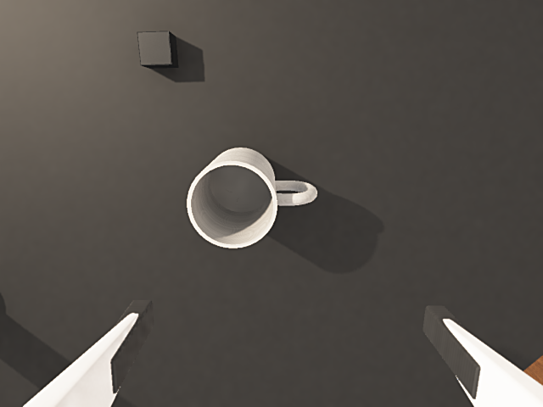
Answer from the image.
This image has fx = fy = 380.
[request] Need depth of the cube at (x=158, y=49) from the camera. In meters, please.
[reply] 0.337 meters.
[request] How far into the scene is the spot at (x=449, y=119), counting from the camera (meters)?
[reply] 0.381 meters.
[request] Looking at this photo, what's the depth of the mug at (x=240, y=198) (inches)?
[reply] 15.5 inches.
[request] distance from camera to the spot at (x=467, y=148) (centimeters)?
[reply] 38.8 centimeters.
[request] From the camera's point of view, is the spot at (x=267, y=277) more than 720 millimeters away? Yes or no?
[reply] No.
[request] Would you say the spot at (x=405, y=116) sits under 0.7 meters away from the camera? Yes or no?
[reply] Yes.
